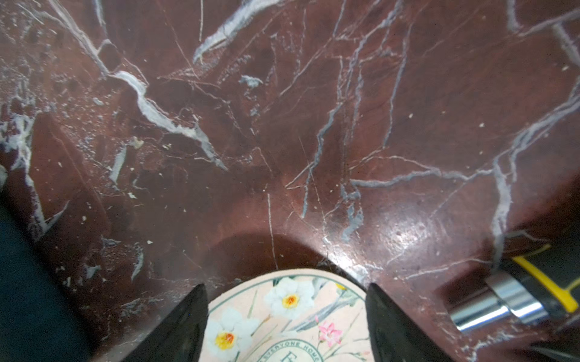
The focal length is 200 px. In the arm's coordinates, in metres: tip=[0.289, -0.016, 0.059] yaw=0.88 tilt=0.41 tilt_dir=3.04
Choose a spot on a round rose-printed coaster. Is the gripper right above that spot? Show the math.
Round rose-printed coaster: pixel (293, 315)
Going straight down, the gripper lands at: (302, 245)
Offset right in the picture ≈ -0.004 m
Offset up in the picture ≈ -0.042 m
Picture right, in the arm's axes = (cos(yaw), sin(yaw)) = (cos(0.88), sin(0.88)) = (0.637, 0.771)
Picture up, in the arm's axes = (-sin(yaw), cos(yaw)) = (-0.771, 0.637)
Move = offset right * picture right + offset up * picture up = -0.004 * (0.637, 0.771) + (-0.042) * (-0.771, 0.637) = (0.030, -0.030) m
Target = tip + move = (0.289, -0.016) + (0.030, -0.030) = (0.319, -0.046) m
Length of the move = sqrt(0.030^2 + (-0.030)^2) = 0.042 m
Lined up (within 0.02 m)? 0.042 >= 0.02, so no
